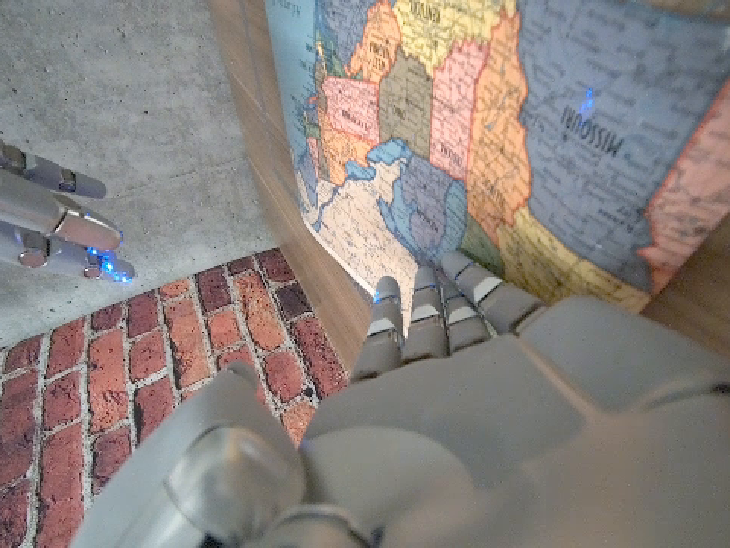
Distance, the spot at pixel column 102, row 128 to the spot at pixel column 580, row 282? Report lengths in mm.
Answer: 756
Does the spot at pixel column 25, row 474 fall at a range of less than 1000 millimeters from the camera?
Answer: Yes
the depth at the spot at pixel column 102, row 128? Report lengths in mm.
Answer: 598
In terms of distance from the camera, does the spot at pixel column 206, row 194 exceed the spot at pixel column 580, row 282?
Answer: Yes
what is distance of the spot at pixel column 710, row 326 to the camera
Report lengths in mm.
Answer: 82
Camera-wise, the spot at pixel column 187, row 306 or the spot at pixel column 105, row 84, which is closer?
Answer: spot at pixel column 105, row 84
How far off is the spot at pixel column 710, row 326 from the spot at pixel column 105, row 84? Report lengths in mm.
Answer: 768
